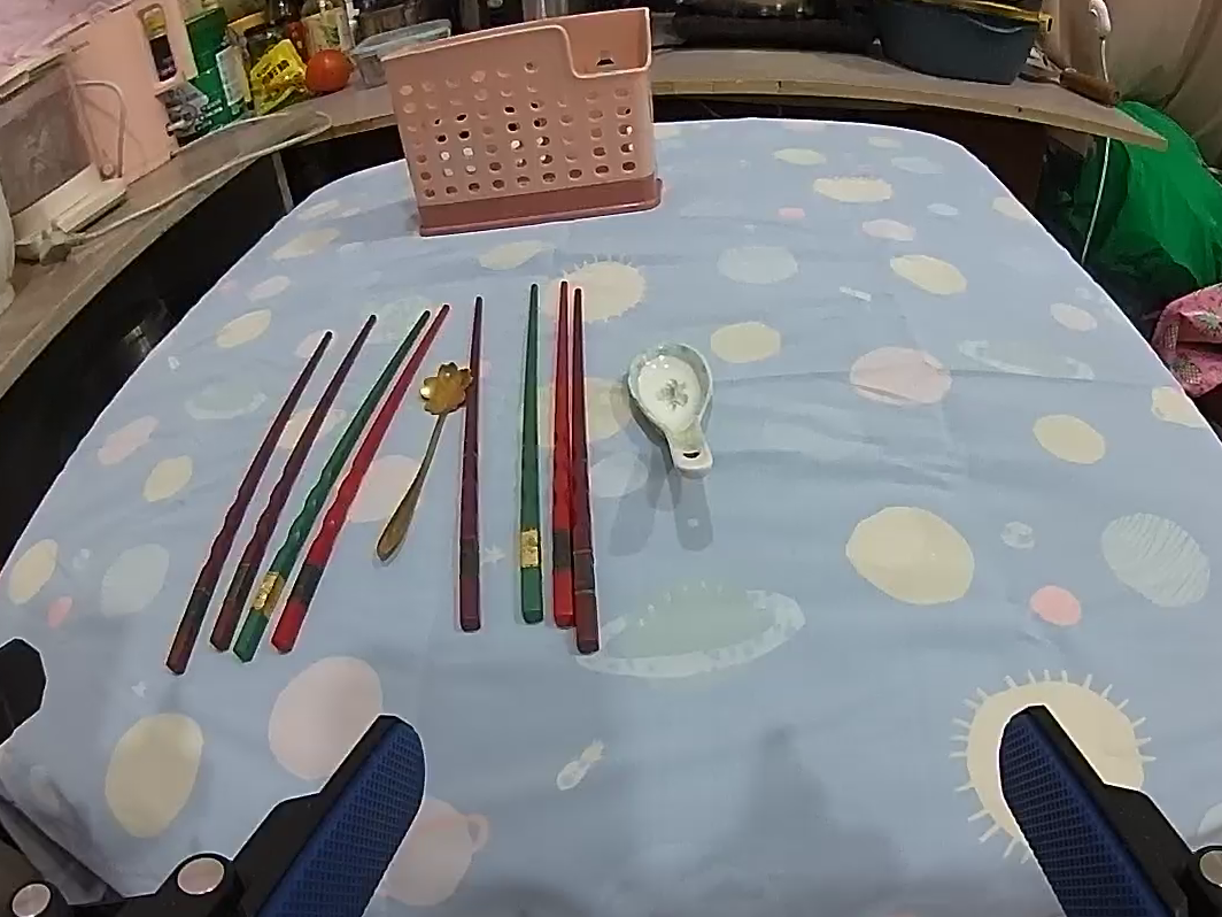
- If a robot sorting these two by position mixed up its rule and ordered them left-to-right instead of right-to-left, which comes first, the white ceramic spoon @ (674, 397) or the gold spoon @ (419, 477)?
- the gold spoon
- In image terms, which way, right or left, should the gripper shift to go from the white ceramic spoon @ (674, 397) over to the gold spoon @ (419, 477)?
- left
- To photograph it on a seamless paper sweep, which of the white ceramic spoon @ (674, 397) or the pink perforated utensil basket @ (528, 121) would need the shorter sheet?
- the white ceramic spoon
